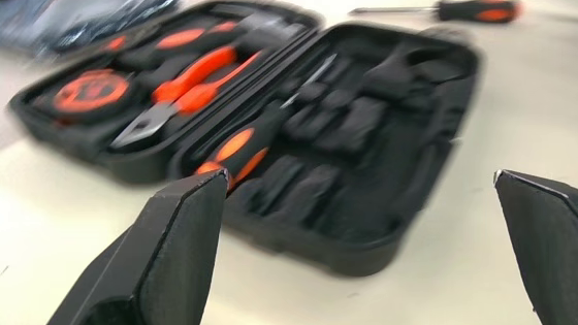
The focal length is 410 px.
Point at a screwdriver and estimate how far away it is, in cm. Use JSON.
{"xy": [493, 11], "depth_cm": 43.4}
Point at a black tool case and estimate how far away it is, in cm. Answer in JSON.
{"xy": [343, 182], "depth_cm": 23.6}
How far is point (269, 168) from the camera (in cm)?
23.7
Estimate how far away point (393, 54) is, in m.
0.333
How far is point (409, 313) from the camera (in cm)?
18.3
